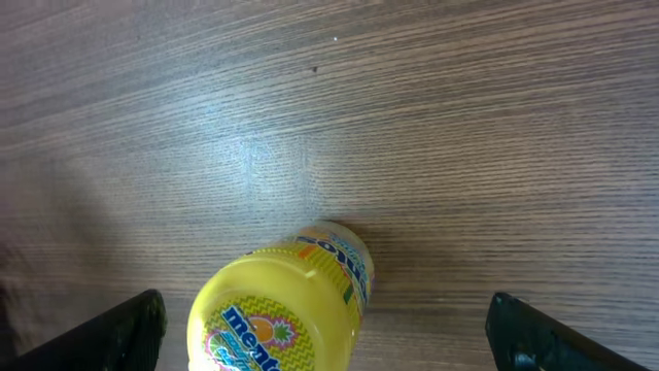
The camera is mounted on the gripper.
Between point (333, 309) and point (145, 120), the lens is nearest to point (333, 309).
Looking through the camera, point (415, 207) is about 7 inches away.
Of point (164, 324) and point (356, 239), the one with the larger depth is point (356, 239).
